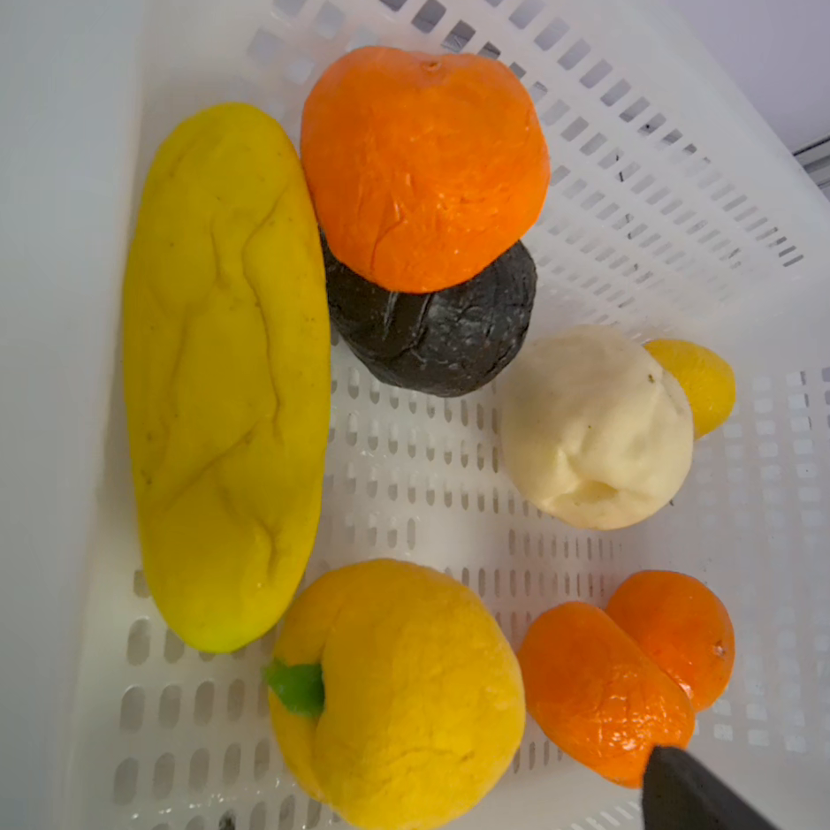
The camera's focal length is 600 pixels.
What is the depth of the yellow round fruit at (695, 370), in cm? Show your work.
Physical size ≈ 3.9 cm
Edges: (677, 339), (723, 420)
Size in pixels = √((723 - 677)² + (420 - 339)²) = 93 px
Depth = focal length × physical size / size in pixels = 600 × 3.9 / 93 = 25.2 cm
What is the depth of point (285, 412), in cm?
12.2
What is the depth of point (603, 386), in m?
0.191
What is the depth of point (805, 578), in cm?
26.7
